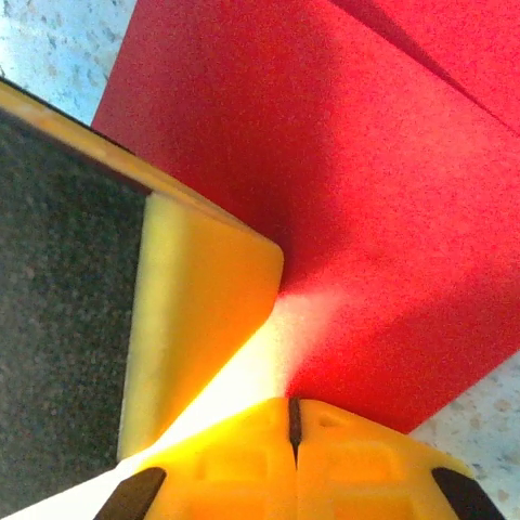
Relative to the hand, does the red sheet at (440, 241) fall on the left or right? Right
